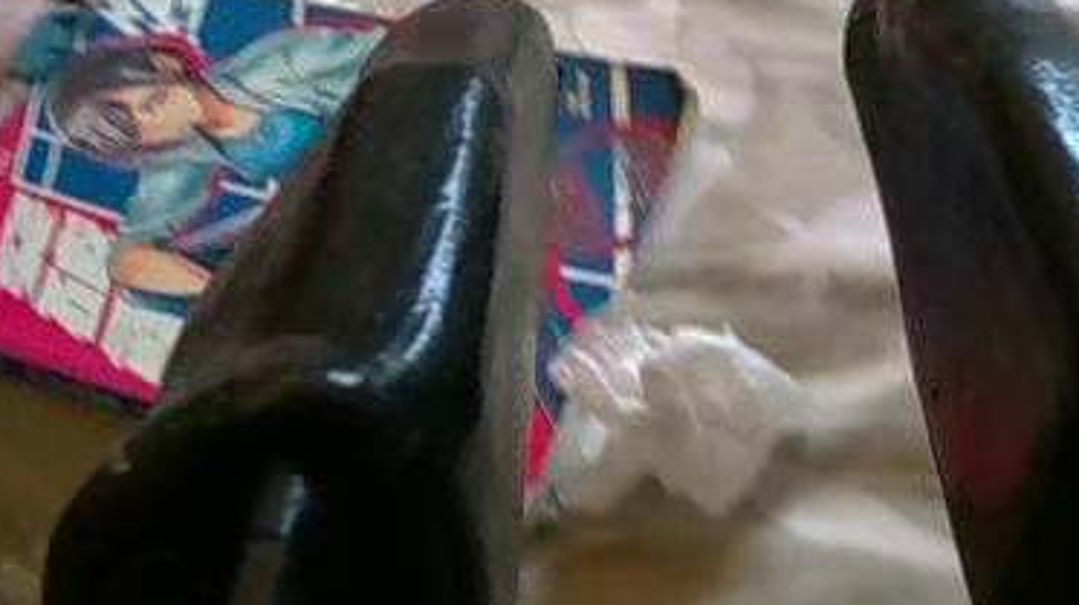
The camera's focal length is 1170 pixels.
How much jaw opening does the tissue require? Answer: ~6.3 cm.
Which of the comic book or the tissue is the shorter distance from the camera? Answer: The tissue.
